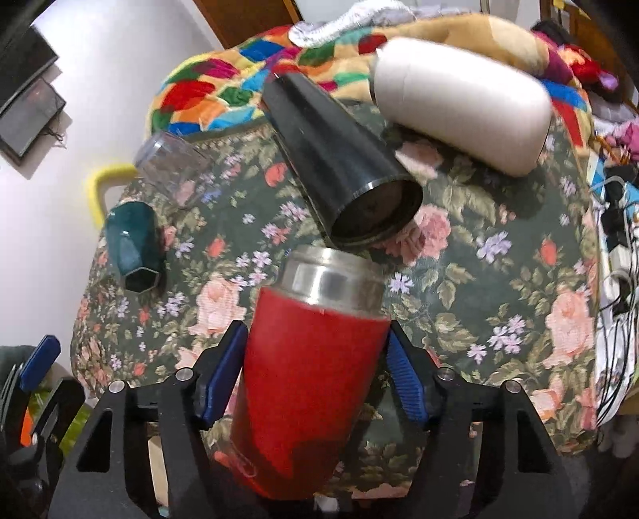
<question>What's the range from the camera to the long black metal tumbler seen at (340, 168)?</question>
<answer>0.123 m</answer>
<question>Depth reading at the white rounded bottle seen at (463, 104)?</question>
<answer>0.111 m</answer>
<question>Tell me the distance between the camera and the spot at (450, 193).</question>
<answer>0.154 m</answer>
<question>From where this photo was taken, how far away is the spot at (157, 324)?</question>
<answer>0.208 m</answer>
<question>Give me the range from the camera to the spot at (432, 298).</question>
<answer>0.136 m</answer>
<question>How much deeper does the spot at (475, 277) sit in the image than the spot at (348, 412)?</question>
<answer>0.042 m</answer>
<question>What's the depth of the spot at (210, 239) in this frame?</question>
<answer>0.217 m</answer>
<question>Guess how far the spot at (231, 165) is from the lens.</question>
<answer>0.248 m</answer>
